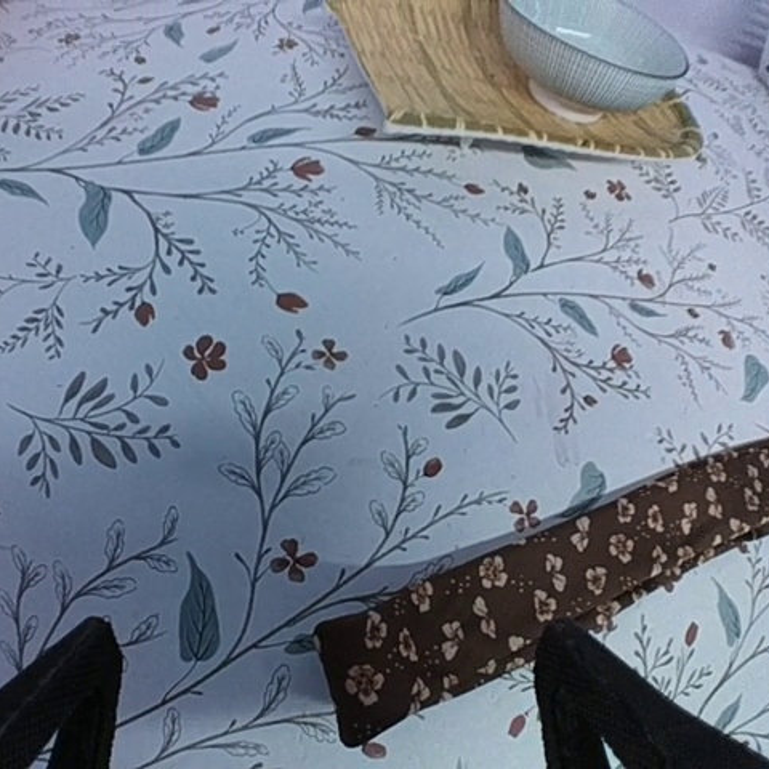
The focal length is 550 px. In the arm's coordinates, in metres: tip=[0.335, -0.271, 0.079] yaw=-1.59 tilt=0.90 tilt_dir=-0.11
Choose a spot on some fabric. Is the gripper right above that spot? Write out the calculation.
Fabric: pixel (398, 657)
Spot straight below the gripper: (302, 639)
Error right in the picture ≈ 0.025 m
Error up in the picture ≈ -0.005 m
Picture right, in the arm's axes = (cos(yaw), sin(yaw)) = (cos(-1.59), sin(-1.59)) = (-0.019, -1.000)
Picture up, in the arm's axes = (-sin(yaw), cos(yaw)) = (1.000, -0.019)
Move = error right × picture right + error up × picture up = 0.025 × (-0.019, -1.000) + (-0.005) × (1.000, -0.019) = (-0.005, -0.025) m
Target = tip + move = (0.335, -0.271) + (-0.005, -0.025) = (0.330, -0.296) m
Distance to move = √((-0.005)² + (-0.025)²) = 0.025 m
Lined up (within 0.02 m)? 0.025 ≥ 0.02, so no
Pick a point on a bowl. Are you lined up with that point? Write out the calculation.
Bowl: pixel (590, 72)
Spot straight below the gripper: (302, 639)
Error right in the picture ≈ 0.127 m
Error up in the picture ≈ 0.229 m
Picture right, in the arm's axes = (cos(yaw), sin(yaw)) = (cos(-1.59), sin(-1.59)) = (-0.019, -1.000)
Picture up, in the arm's axes = (-sin(yaw), cos(yaw)) = (1.000, -0.019)
Move = error right × picture right + error up × picture up = 0.127 × (-0.019, -1.000) + 0.229 × (1.000, -0.019) = (0.227, -0.131) m
Target = tip + move = (0.335, -0.271) + (0.227, -0.131) = (0.562, -0.402) m
Distance to move = √(0.227² + (-0.131)²) = 0.262 m
Lined up (within 0.02 m)? 0.262 ≥ 0.02, so no
